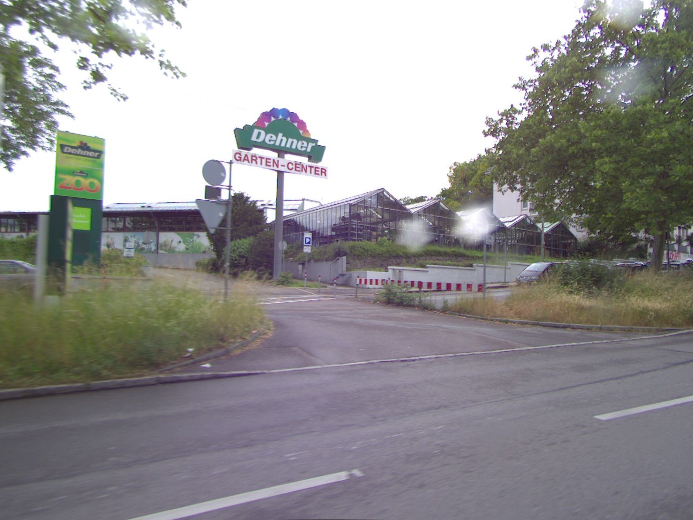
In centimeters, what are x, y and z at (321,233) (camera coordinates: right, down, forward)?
(-215, -212, 3602)

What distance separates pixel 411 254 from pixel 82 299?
2708 centimetres

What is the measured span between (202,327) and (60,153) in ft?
56.1

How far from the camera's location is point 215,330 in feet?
24.6

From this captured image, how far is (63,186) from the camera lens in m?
19.3

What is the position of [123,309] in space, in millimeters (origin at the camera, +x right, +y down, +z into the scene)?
(-3792, 811, 7130)

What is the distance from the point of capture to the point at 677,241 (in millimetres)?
52554

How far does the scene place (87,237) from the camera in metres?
19.9

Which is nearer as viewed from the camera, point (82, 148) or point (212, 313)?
point (212, 313)

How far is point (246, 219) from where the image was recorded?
35759 millimetres

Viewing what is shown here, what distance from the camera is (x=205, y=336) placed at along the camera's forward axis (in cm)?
739

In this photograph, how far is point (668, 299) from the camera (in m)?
12.9

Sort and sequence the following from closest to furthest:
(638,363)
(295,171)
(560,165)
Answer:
(638,363) < (560,165) < (295,171)

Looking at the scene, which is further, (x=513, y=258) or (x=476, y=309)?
(x=513, y=258)

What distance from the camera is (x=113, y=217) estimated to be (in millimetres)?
58466

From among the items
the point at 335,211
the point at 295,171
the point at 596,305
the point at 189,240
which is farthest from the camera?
the point at 189,240

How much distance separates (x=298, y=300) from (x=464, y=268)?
737 inches

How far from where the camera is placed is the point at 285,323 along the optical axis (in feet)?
33.1

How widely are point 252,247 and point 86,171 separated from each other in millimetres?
11623

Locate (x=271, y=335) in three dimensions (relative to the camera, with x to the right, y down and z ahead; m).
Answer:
(-1.55, 1.49, 8.76)

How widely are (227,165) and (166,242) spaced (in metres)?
42.3

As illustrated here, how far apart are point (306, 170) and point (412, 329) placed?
20768 millimetres

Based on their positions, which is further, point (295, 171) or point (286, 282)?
point (295, 171)
